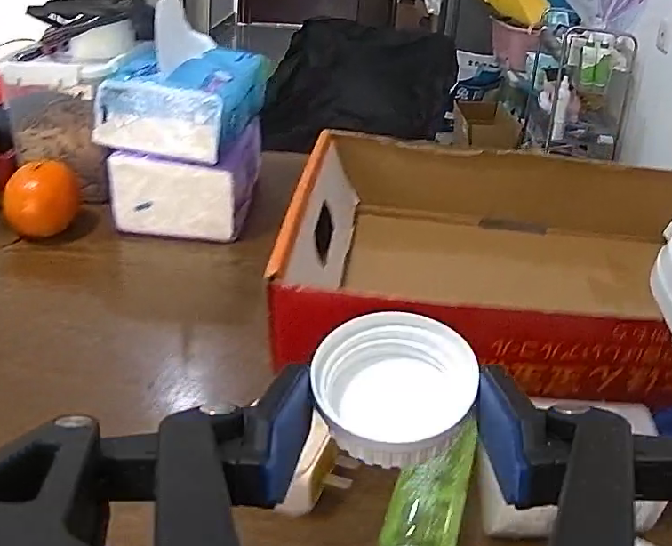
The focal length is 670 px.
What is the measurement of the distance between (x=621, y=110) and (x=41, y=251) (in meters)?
1.932

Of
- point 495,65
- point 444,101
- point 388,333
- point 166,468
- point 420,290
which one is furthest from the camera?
point 495,65

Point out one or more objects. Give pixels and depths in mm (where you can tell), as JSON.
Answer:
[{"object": "green bottle", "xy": [426, 501], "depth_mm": 272}, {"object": "white screw cap", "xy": [395, 387], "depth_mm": 155}, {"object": "white block", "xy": [508, 509]}, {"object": "red cardboard box", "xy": [473, 336]}]

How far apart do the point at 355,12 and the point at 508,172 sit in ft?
14.255

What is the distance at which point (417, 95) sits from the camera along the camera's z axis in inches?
66.40

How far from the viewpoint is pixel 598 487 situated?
0.078 m

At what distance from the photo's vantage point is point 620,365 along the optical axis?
339 mm

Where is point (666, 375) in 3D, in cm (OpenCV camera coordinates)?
(18.5, 6.1, 34.1)

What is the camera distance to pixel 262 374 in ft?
1.257

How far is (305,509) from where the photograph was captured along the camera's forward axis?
0.963 feet

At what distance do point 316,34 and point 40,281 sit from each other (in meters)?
1.478

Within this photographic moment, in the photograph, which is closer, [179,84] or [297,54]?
[179,84]

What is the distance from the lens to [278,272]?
34.3 cm

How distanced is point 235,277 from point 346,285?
3.09 inches

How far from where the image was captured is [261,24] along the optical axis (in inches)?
180.38

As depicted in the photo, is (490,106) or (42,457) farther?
(490,106)

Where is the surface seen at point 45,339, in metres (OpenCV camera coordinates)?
(-0.185, 0.044, 0.394)

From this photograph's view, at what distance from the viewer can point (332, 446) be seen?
30.3cm
